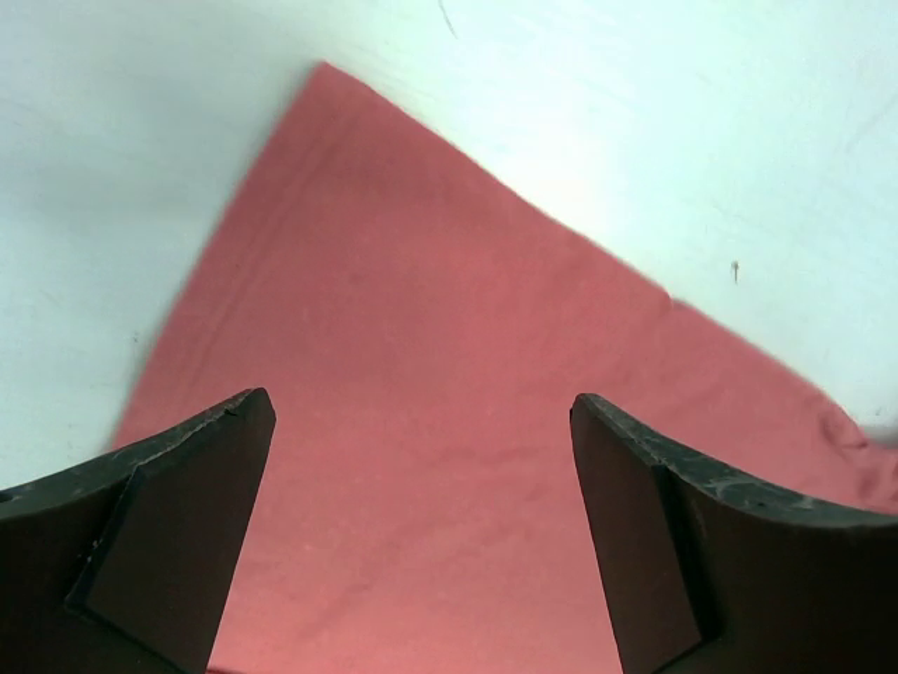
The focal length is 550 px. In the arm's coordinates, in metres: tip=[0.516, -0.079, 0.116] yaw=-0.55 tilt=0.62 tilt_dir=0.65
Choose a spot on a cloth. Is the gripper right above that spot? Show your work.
Cloth: pixel (423, 323)
Where the gripper would land: (372, 315)
Gap right in the picture ≈ 0.022 m
Gap up in the picture ≈ -0.005 m
Picture right, in the arm's axes = (cos(yaw), sin(yaw)) = (cos(-0.55), sin(-0.55)) = (0.853, -0.523)
Picture up, in the arm's axes = (-sin(yaw), cos(yaw)) = (0.523, 0.853)
Move = gap right × picture right + gap up × picture up = 0.022 × (0.853, -0.523) + (-0.005) × (0.523, 0.853) = (0.016, -0.016) m
New position = tip + move = (0.516, -0.079) + (0.016, -0.016) = (0.532, -0.095) m
Distance to move = √(0.016² + (-0.016)²) = 0.023 m
Lined up (within 0.02 m)? 0.023 ≥ 0.02, so no
